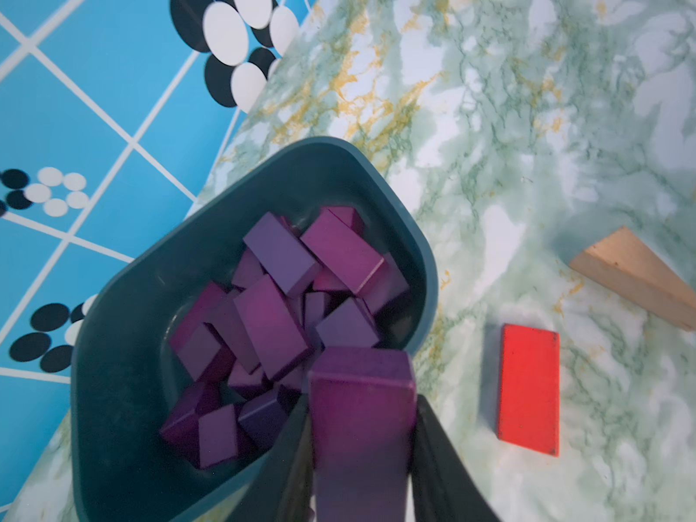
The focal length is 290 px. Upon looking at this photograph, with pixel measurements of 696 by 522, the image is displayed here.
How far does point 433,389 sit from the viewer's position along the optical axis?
0.20m

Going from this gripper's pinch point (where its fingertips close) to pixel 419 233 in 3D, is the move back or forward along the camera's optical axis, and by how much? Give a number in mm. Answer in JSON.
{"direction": "forward", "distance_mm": 63}

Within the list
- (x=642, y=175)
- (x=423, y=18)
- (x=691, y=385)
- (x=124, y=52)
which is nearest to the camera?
(x=691, y=385)

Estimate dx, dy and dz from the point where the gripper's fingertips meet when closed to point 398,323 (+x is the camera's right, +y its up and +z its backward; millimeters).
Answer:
(33, 4, -109)

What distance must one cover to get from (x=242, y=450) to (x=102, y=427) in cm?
9.5

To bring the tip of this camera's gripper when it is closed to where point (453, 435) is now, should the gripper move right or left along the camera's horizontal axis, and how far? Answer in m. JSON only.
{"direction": "right", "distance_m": 0.062}

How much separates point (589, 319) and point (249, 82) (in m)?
0.41

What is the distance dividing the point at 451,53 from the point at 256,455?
35.8cm

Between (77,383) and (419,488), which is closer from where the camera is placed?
(419,488)

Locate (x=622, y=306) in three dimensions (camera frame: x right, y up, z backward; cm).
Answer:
(16.7, -2.6, -17.4)

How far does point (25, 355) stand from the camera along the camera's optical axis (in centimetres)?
26.6

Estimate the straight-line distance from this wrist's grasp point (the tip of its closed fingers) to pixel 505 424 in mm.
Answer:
116

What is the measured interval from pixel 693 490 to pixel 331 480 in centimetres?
19.0

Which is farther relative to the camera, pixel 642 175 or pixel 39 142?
pixel 39 142

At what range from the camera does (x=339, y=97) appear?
30.4cm

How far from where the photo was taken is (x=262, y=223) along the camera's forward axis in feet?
0.73

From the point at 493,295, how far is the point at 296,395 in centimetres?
14.8

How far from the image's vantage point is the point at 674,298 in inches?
5.78

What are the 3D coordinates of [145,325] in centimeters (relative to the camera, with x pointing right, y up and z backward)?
(-16.9, -5.0, -25.4)

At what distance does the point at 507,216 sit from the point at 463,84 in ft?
0.43

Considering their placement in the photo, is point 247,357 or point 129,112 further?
point 129,112

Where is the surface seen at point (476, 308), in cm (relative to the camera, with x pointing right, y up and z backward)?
(8.9, -3.0, -20.0)

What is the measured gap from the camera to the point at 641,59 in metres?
0.21

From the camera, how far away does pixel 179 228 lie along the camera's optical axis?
0.22 metres

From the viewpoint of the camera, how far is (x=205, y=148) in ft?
1.11

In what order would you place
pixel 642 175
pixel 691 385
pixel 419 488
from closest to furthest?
pixel 419 488, pixel 691 385, pixel 642 175

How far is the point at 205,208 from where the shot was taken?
0.726 feet
